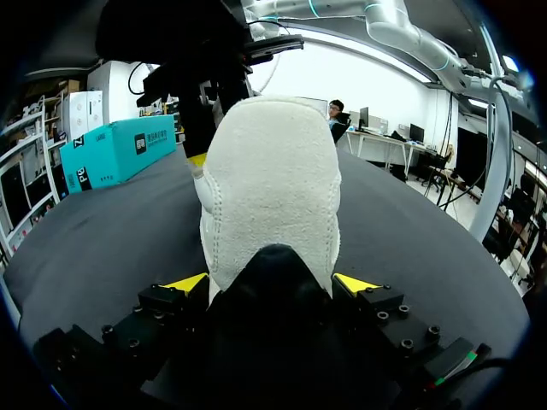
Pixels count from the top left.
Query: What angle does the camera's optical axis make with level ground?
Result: 28°
